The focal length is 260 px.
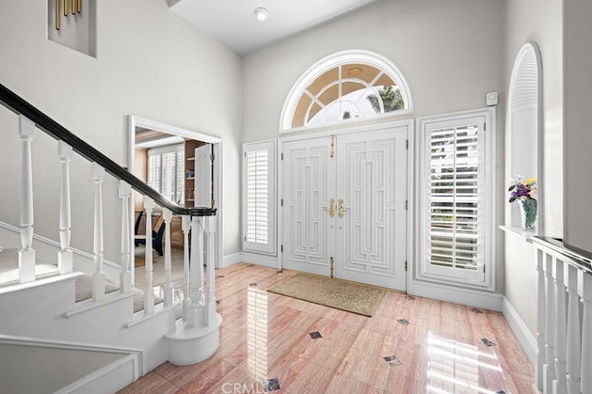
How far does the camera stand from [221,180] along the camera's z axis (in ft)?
13.4

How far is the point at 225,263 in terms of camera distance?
4130mm

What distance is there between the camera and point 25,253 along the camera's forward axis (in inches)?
46.9

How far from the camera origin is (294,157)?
388 centimetres

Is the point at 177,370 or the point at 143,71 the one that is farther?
the point at 143,71

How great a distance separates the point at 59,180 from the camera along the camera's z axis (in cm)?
244

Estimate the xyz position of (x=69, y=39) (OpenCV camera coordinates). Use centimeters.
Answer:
(-229, -160, 260)

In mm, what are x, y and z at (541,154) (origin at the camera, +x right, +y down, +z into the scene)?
(1671, -288, 1730)

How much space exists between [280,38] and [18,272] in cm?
405

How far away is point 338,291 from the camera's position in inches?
122

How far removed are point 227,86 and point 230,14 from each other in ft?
3.37

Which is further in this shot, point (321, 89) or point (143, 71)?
point (321, 89)

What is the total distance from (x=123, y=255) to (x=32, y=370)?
0.64m

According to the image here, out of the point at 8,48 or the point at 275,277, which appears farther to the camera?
the point at 275,277

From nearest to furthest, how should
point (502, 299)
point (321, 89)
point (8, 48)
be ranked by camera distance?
point (8, 48) → point (502, 299) → point (321, 89)

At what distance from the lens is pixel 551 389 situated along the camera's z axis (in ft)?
4.45

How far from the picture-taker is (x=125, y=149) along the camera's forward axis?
2.90 meters

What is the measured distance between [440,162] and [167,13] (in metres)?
3.86

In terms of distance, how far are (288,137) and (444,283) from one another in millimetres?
2793

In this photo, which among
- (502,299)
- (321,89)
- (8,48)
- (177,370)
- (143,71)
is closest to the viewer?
(177,370)

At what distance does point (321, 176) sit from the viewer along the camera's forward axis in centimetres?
366

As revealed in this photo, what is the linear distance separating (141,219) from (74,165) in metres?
4.06

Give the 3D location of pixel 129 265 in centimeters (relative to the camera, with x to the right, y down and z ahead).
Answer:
(-106, 44, 164)
